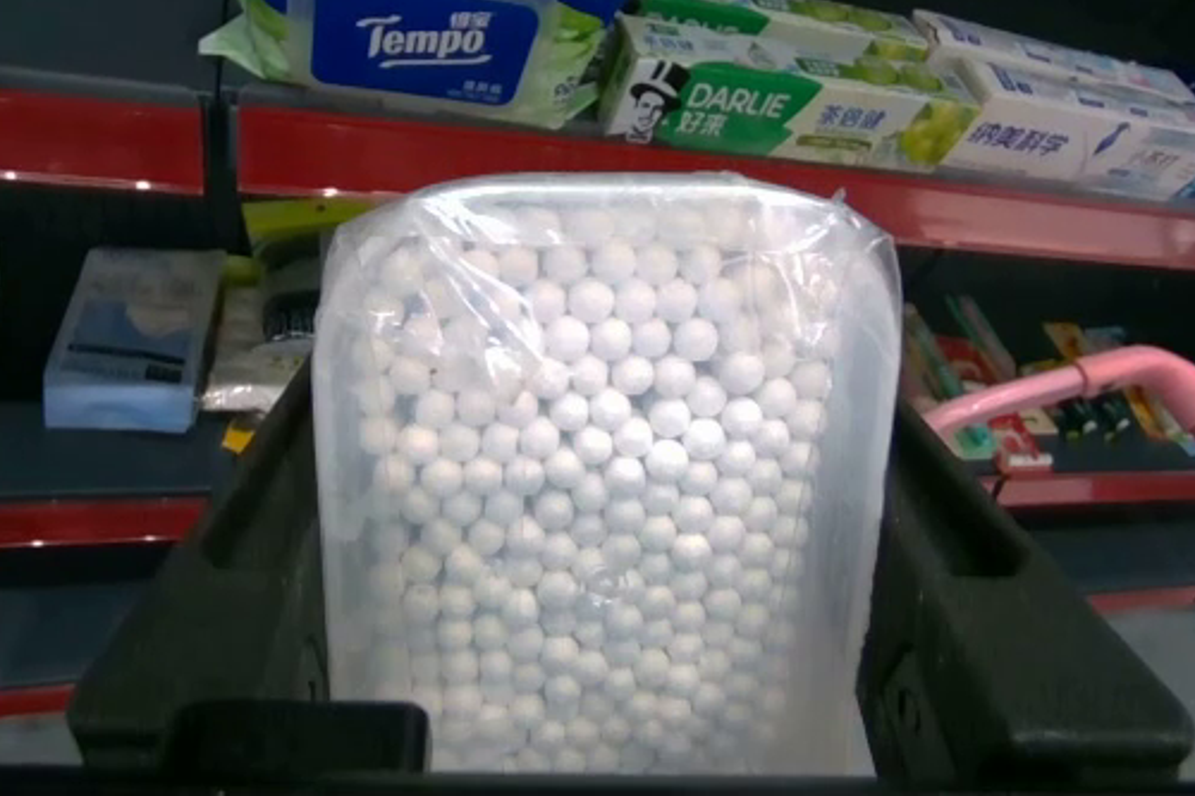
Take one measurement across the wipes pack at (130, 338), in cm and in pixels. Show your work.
Actual size ≈ 11.9 cm
Opposite edges: (63, 326), (201, 352)
Size in pixels = √((201 − 63)² + (352 − 326)²) = 140 px
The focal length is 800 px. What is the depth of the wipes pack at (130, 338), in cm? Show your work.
Depth = focal length × actual size ÷ size in pixels = 800 × 11.9 ÷ 140 = 68.0 cm
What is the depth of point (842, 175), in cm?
46.9
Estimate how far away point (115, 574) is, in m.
0.99
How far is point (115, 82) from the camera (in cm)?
36.0
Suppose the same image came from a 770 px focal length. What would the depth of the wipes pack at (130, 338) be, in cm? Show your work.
Depth = focal length × actual size ÷ size in pixels = 770 × 11.9 ÷ 140 = 65.5 cm
